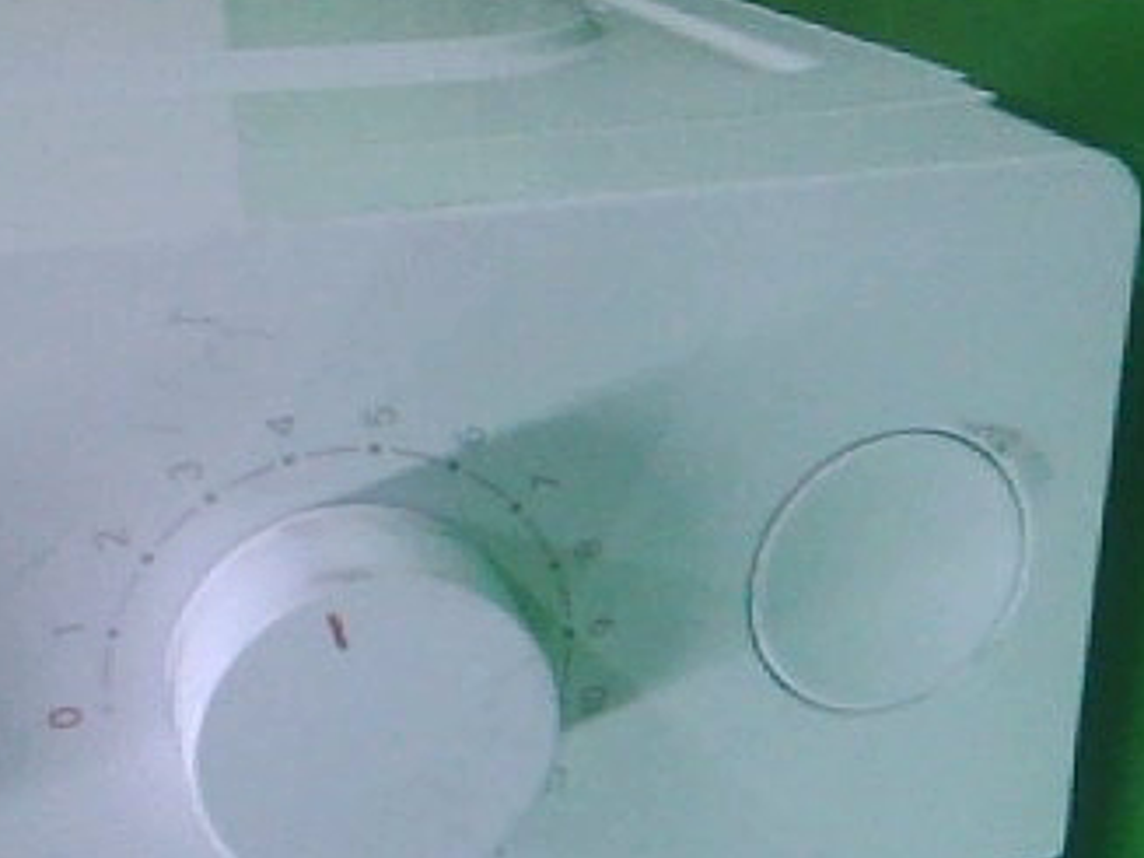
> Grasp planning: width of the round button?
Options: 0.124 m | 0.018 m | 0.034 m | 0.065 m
0.034 m
